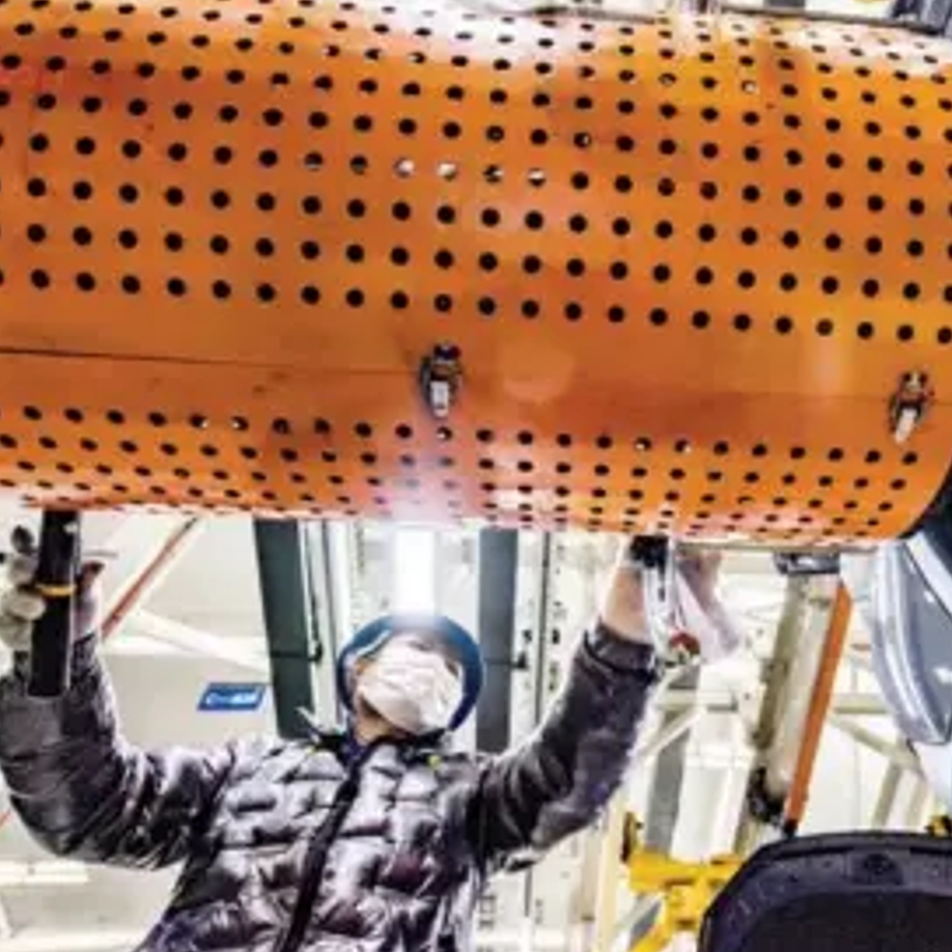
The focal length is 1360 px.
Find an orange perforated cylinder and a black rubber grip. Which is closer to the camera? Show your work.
Orange perforated cylinder: at (414, 222), depth ≈ 79.8 cm
Black rubber grip: at (57, 603), depth ≈ 106.9 cm
Depths: 79.8 < 106.9
Closer: orange perforated cylinder
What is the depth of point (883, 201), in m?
0.828
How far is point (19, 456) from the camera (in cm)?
85.6
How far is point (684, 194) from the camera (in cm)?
81.2
